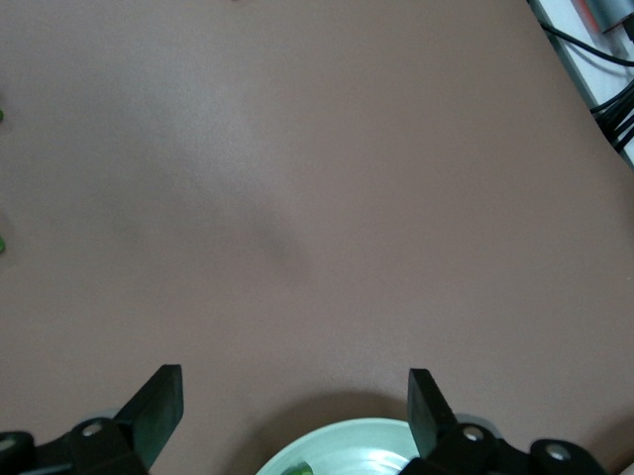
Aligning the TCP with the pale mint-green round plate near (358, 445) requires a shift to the right.
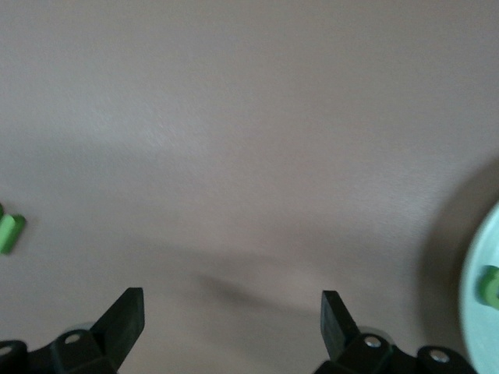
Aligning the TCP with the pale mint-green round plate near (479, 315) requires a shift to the right.
